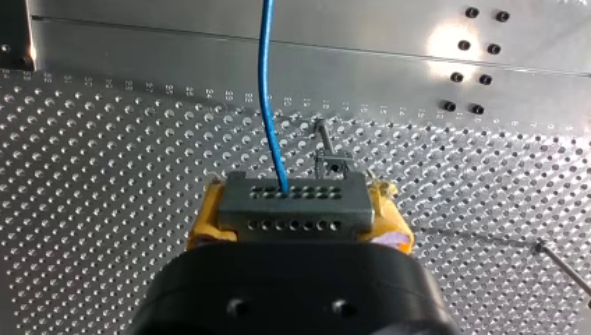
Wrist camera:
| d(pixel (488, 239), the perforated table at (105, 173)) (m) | 0.44 |
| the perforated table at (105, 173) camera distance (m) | 0.46 |
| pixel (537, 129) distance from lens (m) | 0.45 |
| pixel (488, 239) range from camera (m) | 0.49 |
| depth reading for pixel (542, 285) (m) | 0.52 |
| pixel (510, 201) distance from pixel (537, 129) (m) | 0.09 |
